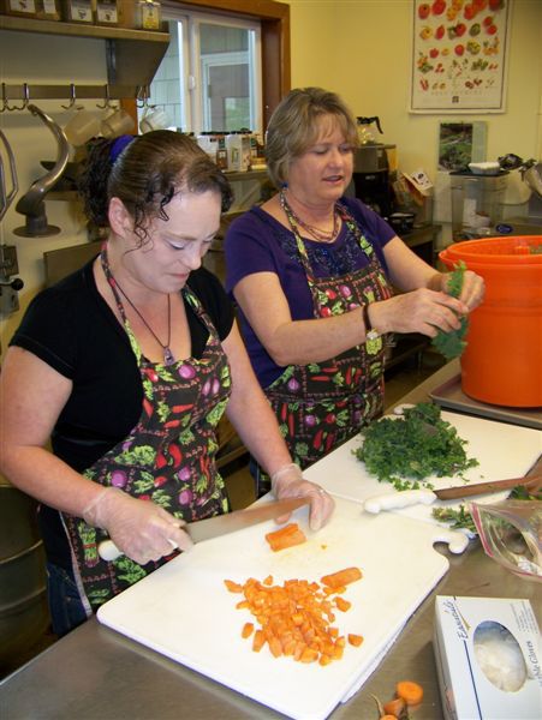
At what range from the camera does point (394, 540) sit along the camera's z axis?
47.2 inches

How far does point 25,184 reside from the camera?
230 cm

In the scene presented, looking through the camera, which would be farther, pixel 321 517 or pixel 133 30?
pixel 133 30

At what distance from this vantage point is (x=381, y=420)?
5.21 feet

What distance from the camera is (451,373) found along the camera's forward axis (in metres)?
1.99

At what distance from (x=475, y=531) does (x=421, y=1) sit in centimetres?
352

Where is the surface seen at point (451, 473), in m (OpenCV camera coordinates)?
(0.35, 0.22, 1.42)

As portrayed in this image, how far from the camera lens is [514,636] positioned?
856 mm

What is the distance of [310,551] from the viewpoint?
118 cm

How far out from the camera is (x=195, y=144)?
1.22 meters

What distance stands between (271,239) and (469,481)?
71 centimetres

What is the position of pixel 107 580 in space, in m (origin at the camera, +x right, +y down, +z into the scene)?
(-0.29, 0.39, 1.29)

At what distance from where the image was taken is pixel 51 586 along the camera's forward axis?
1.34 m

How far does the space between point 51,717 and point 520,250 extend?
141 cm

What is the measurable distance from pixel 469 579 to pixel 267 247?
0.88m

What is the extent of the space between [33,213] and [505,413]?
4.79 ft

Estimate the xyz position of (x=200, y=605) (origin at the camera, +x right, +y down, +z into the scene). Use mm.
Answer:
(-102, 354, 1050)

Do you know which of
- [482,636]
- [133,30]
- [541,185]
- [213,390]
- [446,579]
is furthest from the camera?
[541,185]

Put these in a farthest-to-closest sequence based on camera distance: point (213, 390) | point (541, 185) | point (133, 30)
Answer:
point (541, 185) → point (133, 30) → point (213, 390)

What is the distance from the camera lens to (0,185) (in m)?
2.08

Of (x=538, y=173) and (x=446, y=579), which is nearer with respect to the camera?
(x=446, y=579)

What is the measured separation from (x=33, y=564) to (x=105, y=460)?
0.89 metres

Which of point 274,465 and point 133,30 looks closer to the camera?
point 274,465
